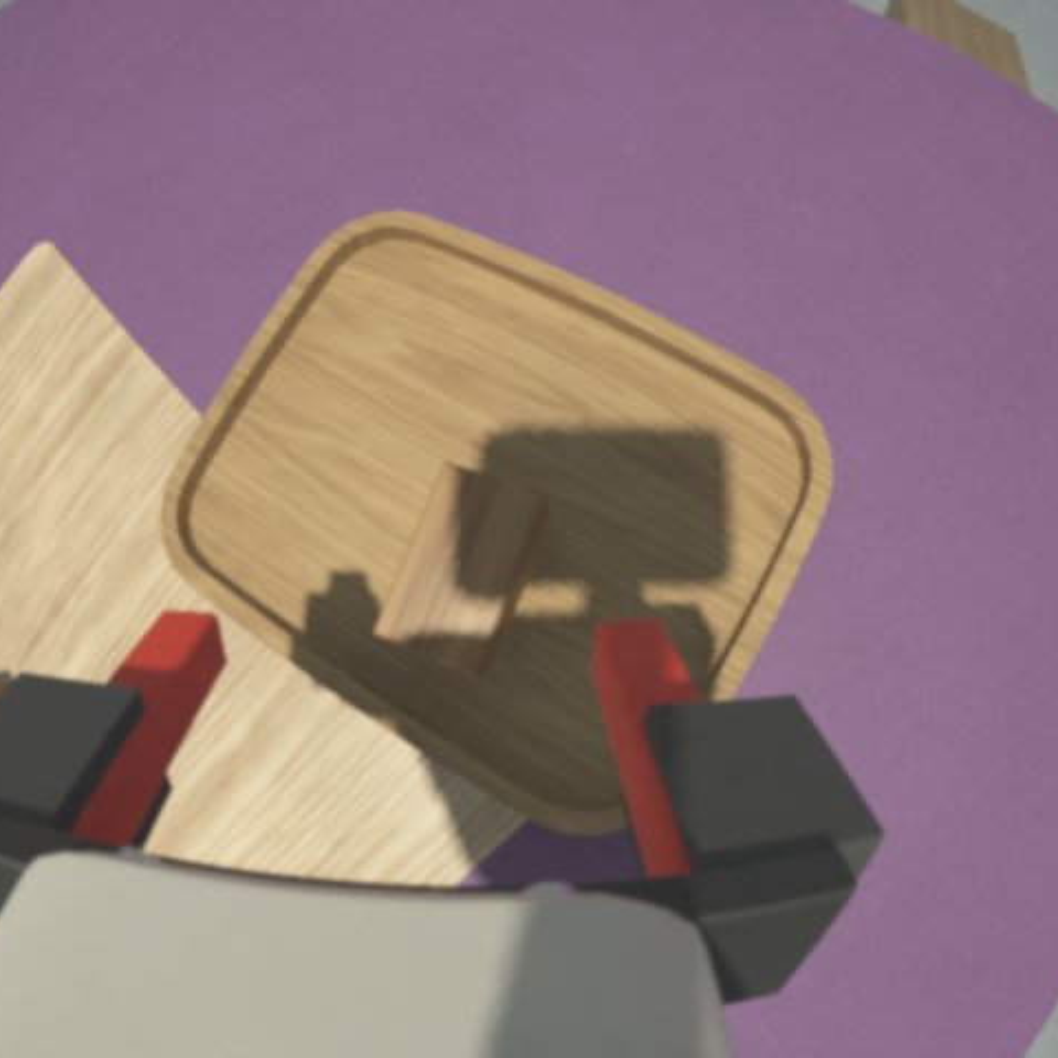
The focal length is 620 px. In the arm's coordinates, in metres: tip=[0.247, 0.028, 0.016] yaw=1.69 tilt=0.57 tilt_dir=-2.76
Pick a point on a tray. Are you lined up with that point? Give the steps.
Tray: at (532, 404)
Where the gripper would land: (446, 642)
Error right in the image: about 0.018 m
Error up in the image: about 0.070 m
Image right, in the arm's axes = (cos(yaw), sin(yaw)) = (cos(1.69), sin(1.69)) = (-0.119, 0.993)
Image up, in the arm's axes = (-sin(yaw), cos(yaw)) = (-0.993, -0.119)
Move = error right * image right + error up * image up = 0.018 * (-0.119, 0.993) + 0.070 * (-0.993, -0.119) = (-0.072, 0.010) m
Goal = tip + move = (0.247, 0.028) + (-0.072, 0.010) = (0.175, 0.038) m
Distance to move = sqrt((-0.072)^2 + 0.010^2) = 0.073 m
Lined up (within 0.02 m)? 0.073 >= 0.02, so no
